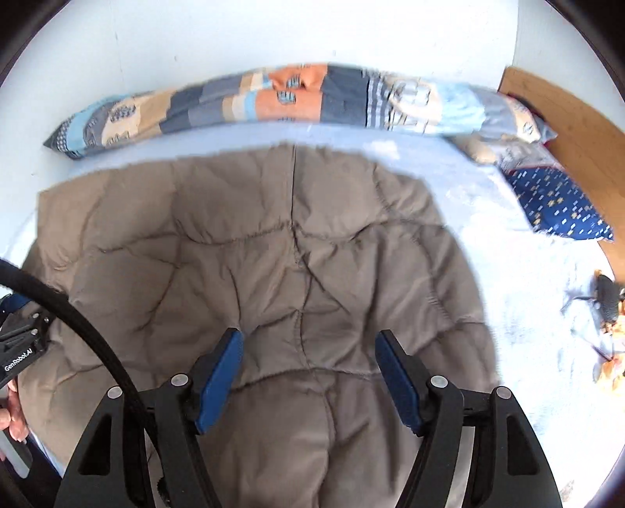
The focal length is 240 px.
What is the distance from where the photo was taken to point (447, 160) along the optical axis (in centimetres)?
47.3

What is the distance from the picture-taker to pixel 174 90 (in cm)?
50.4

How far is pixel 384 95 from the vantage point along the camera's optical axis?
1.513ft

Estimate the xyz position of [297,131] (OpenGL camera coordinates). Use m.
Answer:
(-0.026, 0.329, -0.508)

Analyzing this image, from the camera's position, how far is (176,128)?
0.536 metres

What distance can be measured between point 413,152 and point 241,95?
459mm

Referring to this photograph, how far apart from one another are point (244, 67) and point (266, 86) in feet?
1.508

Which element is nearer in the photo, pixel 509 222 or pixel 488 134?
pixel 509 222

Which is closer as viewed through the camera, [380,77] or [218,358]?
[218,358]

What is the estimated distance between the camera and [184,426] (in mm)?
47

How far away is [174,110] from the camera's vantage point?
0.493m

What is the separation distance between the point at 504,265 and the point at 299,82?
23.88 inches

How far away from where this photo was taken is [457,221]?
1.039 ft

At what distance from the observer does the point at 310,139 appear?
48.4 centimetres

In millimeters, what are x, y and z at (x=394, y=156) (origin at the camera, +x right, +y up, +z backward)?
(186, 241, -452)

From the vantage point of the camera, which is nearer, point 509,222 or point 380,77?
point 509,222

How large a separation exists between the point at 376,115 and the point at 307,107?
6.93 inches

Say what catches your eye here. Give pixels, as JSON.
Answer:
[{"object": "navy star-print cushion", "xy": [563, 207]}]
